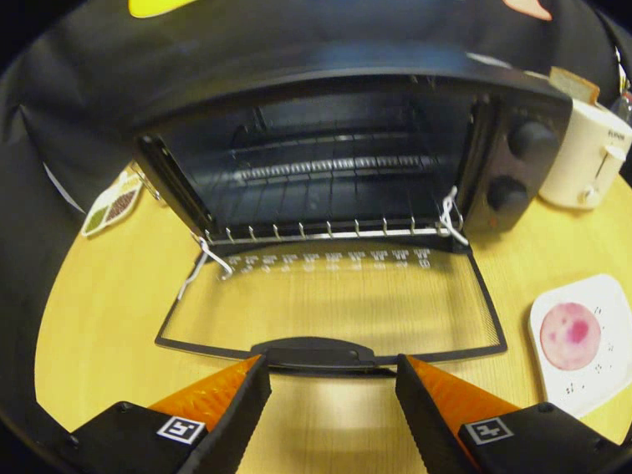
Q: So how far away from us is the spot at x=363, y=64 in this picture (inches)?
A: Around 5.2 inches.
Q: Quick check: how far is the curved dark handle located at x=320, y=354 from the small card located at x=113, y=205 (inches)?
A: That's roughly 17.6 inches.
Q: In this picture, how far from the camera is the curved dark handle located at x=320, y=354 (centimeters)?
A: About 17.4 centimeters.
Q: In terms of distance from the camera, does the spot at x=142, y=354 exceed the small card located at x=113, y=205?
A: no
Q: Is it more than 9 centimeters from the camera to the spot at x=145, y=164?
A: yes
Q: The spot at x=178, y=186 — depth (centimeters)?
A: About 20.7 centimeters.
